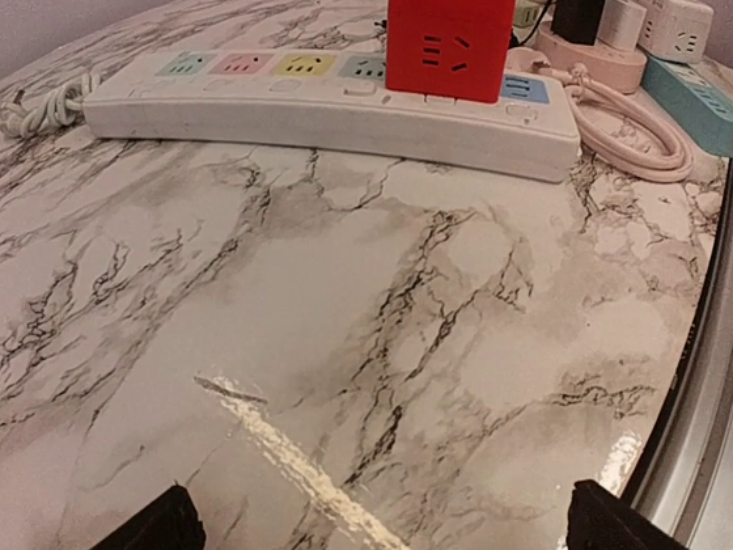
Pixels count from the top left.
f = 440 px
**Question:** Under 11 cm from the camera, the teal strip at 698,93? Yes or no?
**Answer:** No

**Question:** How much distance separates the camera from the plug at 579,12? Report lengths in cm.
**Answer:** 27.1 cm

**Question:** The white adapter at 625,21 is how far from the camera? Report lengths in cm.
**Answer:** 27.5 cm

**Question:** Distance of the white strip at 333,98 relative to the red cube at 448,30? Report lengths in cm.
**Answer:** 6.7 cm

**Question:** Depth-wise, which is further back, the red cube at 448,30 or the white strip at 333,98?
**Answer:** The white strip

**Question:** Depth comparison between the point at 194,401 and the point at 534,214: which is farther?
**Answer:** The point at 534,214

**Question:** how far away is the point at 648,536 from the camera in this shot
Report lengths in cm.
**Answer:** 6.0 cm

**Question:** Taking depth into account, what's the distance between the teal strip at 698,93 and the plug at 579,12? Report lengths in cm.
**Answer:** 11.1 cm

